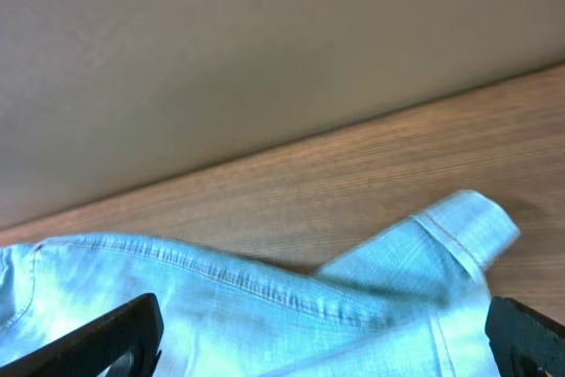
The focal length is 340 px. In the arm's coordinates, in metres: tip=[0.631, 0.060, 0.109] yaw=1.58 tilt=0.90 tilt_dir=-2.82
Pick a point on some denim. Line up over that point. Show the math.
Denim: at (380, 317)
Where the gripper would land: (403, 324)
Error right in the image: about -0.013 m
Error up in the image: about 0.003 m
Image right, in the arm's axes = (cos(yaw), sin(yaw)) = (cos(1.58), sin(1.58)) = (-0.009, 1.000)
Image up, in the arm's axes = (-sin(yaw), cos(yaw)) = (-1.000, -0.009)
Move = error right * image right + error up * image up = -0.013 * (-0.009, 1.000) + 0.003 * (-1.000, -0.009) = (-0.003, -0.013) m
Target = tip + move = (0.631, 0.060) + (-0.003, -0.013) = (0.628, 0.047) m
Distance to move = sqrt((-0.003)^2 + (-0.013)^2) = 0.013 m
Lined up to begin with (within 0.02 m)? 0.013 < 0.02, so yes
